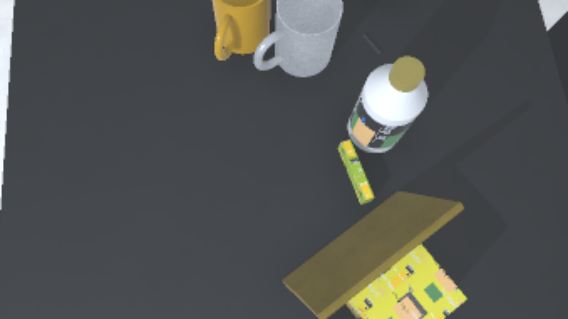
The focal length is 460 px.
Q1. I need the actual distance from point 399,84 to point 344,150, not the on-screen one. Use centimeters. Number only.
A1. 12

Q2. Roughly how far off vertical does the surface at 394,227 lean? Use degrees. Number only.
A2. 25

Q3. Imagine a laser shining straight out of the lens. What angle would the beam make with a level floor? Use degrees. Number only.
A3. 71

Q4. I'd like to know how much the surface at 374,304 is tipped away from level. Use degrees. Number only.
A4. 1

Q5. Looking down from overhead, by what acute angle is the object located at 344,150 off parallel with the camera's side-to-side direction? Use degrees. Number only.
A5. 70

